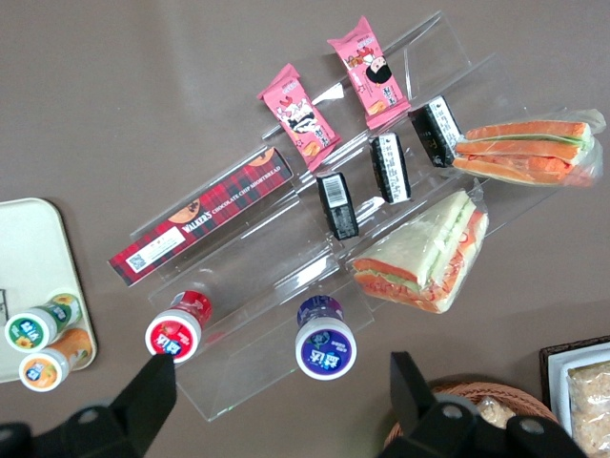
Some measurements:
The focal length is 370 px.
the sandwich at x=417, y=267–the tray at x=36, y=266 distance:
546 millimeters.
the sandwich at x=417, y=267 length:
137 millimeters.
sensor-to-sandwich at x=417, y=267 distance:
298 millimeters.
